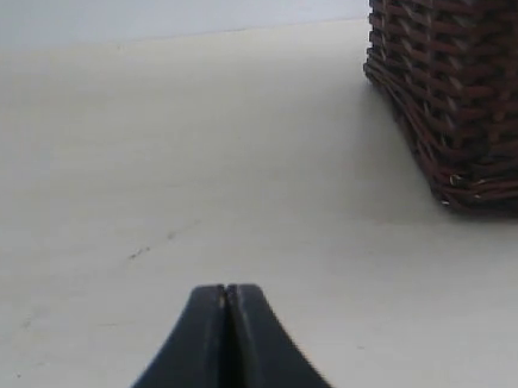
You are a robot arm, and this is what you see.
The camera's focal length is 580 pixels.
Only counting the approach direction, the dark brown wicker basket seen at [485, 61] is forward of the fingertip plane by 9.9 inches.
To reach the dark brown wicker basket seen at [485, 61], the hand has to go right.
